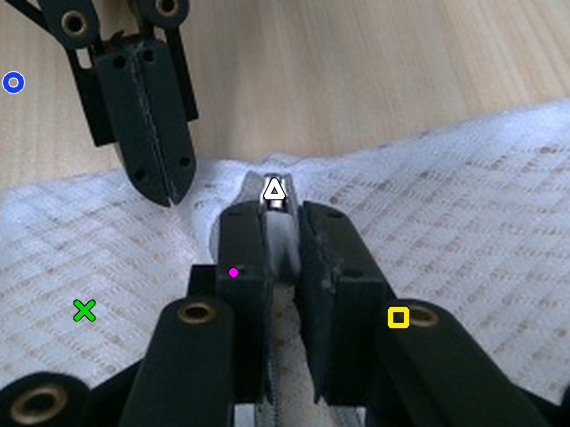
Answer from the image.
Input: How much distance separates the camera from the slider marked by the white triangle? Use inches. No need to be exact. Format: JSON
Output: {"answer_in": 4}
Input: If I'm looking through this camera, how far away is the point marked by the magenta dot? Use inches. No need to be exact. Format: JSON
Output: {"answer_in": 3}
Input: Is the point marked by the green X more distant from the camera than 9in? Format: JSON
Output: {"answer": false}
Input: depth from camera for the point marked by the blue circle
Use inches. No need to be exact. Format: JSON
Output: {"answer_in": 6}
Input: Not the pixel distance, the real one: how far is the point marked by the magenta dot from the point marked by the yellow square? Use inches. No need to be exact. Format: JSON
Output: {"answer_in": 1}
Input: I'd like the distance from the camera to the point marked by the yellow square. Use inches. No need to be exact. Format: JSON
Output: {"answer_in": 3}
